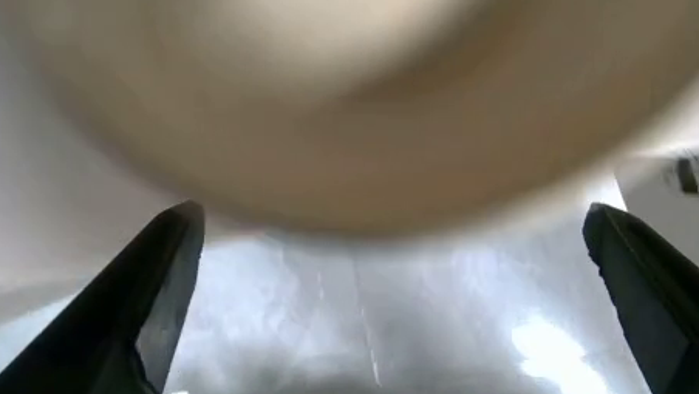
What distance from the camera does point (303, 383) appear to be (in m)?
0.639

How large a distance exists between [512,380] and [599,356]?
0.112 metres

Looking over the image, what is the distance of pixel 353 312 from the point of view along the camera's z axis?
64.1 cm

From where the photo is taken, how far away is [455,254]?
2.093 ft

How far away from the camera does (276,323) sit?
0.646m

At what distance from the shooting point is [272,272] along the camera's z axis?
651 millimetres

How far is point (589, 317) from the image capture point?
615 millimetres

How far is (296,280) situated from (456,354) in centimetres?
22.6

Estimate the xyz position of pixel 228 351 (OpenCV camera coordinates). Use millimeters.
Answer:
(-158, 201, 647)

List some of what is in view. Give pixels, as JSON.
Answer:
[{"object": "cream bowl", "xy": [379, 61]}]

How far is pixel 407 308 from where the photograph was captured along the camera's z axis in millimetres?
636

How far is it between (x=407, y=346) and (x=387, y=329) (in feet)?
0.110

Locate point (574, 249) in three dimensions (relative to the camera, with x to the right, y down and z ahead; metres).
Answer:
(0.283, 0.066, 0.623)

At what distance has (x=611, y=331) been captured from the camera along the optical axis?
2.012 ft

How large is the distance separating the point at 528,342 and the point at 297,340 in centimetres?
29.3
